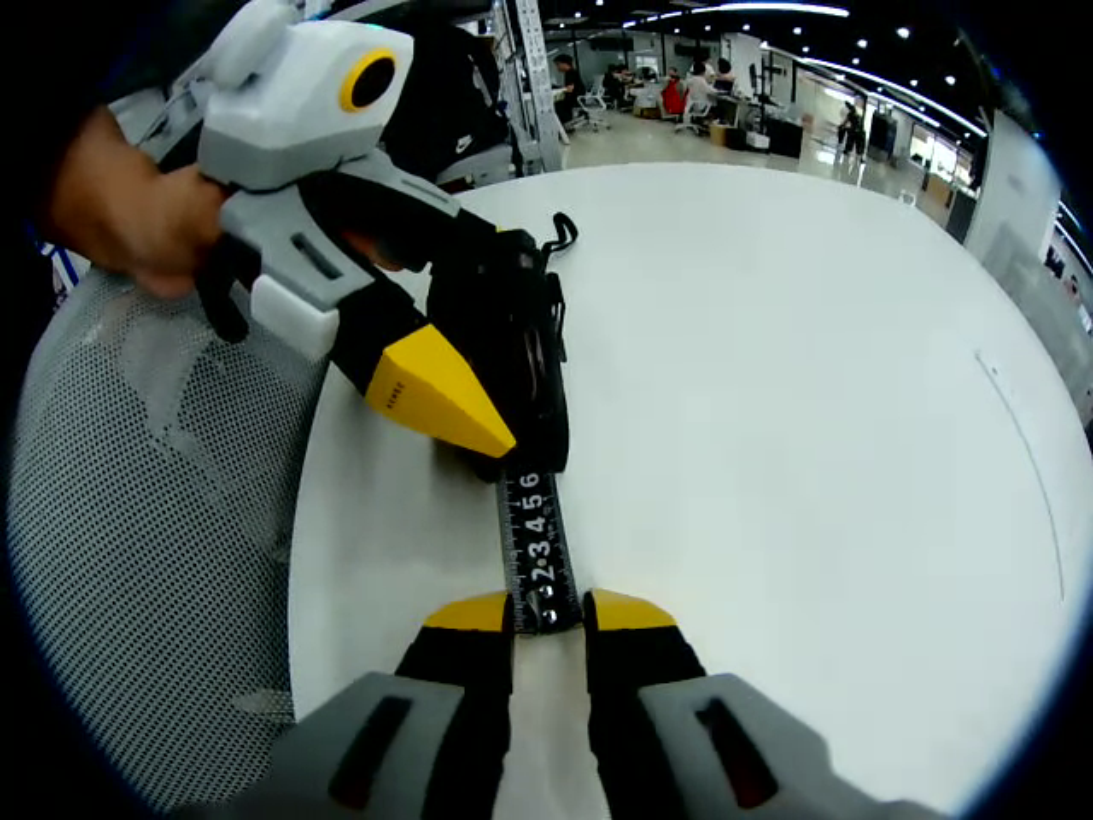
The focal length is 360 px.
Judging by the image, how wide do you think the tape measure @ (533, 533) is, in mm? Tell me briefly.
The real-world width of the tape measure @ (533, 533) is close to 23 millimetres.

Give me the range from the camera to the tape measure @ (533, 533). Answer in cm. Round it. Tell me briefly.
The camera sees the tape measure @ (533, 533) at a depth of 13 centimetres.

